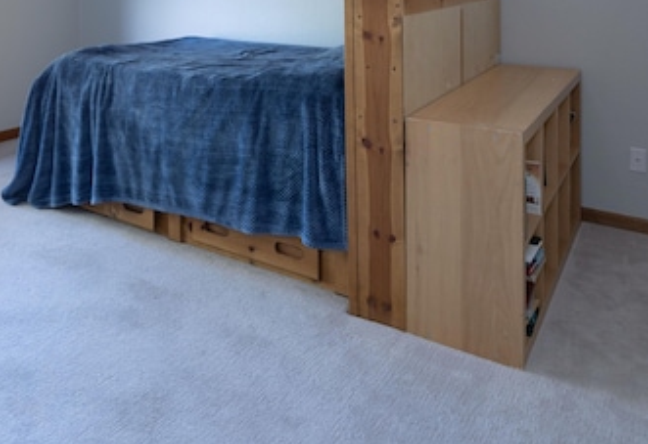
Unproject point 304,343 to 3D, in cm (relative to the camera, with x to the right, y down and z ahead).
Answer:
(-7, 39, 246)

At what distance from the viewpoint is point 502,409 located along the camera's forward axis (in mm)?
2150

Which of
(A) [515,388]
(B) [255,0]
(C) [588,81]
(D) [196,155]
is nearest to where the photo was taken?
(A) [515,388]

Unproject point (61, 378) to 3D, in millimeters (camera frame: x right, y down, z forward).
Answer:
(-766, 460, 2152)

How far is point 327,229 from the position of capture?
9.05ft

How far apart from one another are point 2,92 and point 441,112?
12.0ft

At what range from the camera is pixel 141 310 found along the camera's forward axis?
264 cm

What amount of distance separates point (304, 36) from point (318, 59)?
3.23 ft

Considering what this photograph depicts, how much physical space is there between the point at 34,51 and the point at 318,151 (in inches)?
131

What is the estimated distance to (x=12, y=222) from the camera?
11.4 feet

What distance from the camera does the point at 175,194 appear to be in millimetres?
3175

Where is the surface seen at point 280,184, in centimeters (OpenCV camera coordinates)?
(-17, -14, 287)

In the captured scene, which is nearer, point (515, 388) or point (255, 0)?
point (515, 388)

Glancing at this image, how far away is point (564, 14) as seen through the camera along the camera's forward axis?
142 inches

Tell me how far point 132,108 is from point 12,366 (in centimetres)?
144

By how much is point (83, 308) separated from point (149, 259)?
0.54 metres

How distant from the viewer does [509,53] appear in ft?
12.4

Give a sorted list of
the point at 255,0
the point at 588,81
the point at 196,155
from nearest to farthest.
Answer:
1. the point at 196,155
2. the point at 588,81
3. the point at 255,0

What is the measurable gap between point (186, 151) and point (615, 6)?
1.99 meters

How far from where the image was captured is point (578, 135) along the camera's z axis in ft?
11.9

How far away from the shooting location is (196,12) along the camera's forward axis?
4.85 m

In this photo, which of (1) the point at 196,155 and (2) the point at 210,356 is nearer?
(2) the point at 210,356

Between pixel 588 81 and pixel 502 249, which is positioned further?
pixel 588 81
